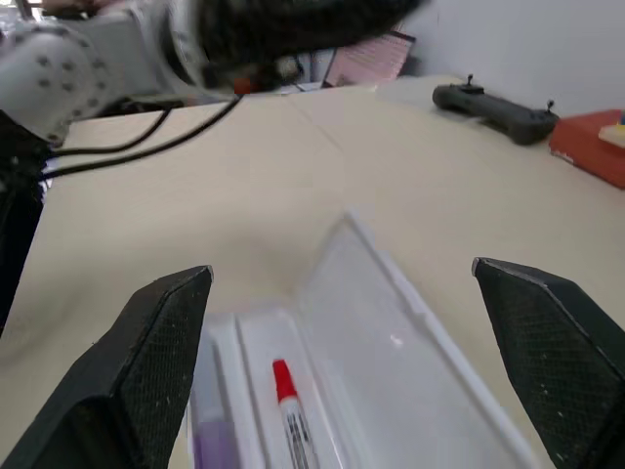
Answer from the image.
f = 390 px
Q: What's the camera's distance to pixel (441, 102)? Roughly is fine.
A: approximately 0.65 metres
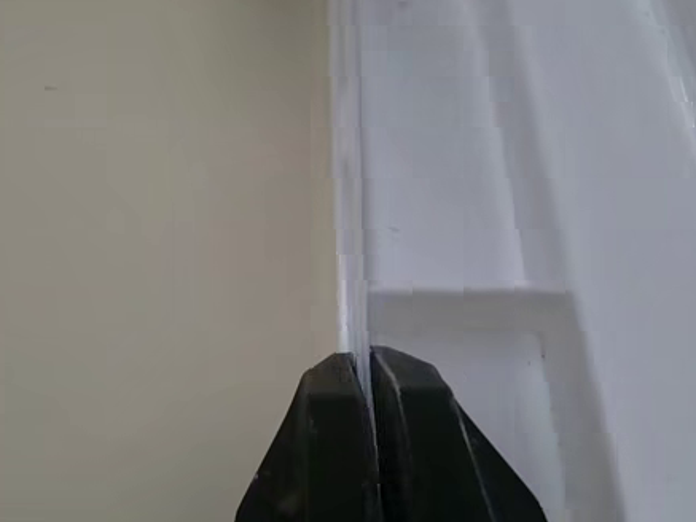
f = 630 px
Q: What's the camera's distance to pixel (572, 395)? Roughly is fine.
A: approximately 0.11 metres
